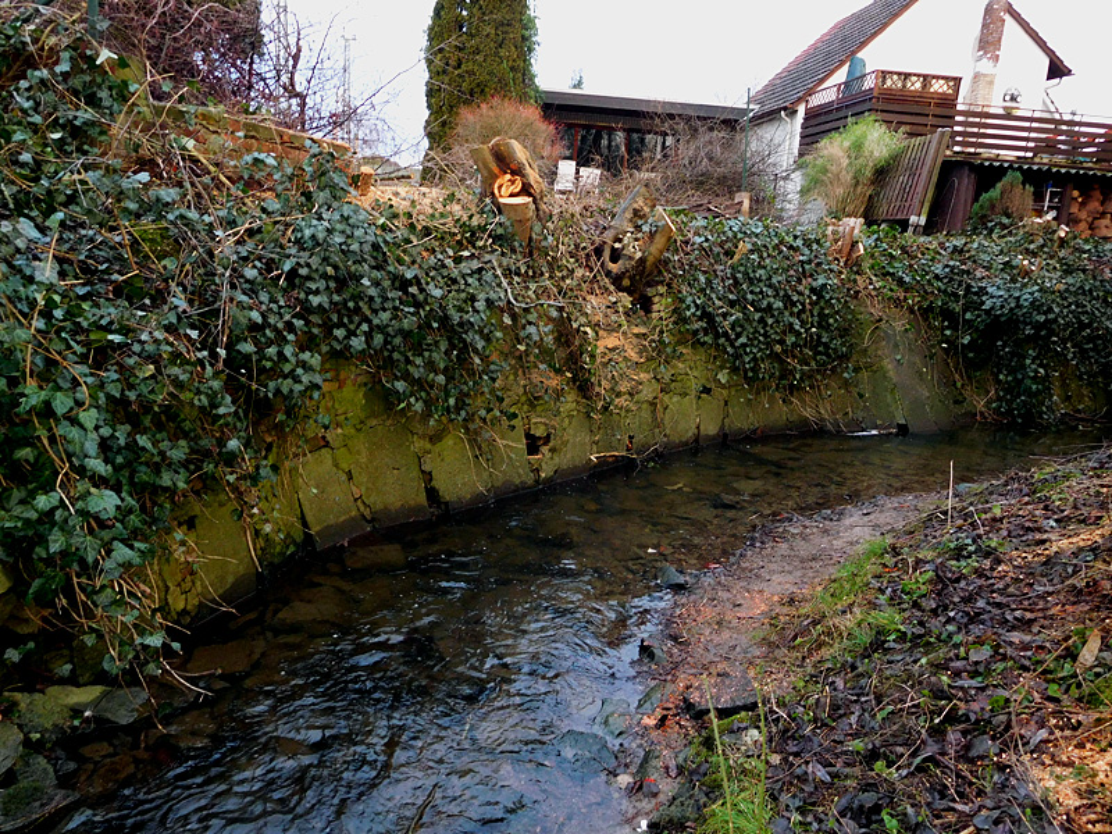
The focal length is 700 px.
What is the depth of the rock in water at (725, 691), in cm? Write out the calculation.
Edges: (684, 702), (756, 690)
True size ≈ 34.0 cm
Size in the image = √((756 - 684)² + (702 - 690)²) = 73 px
Depth = focal length · true size / size in the image = 700 · 34.0 / 73 = 326.0 cm
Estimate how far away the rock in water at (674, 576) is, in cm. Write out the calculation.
Edges: (657, 568), (686, 588)
True size ≈ 23.9 cm
Size in the image = √((686 - 657)² + (588 - 568)²) = 35 px
Depth = focal length · true size / size in the image = 700 · 23.9 / 35 = 478.0 cm
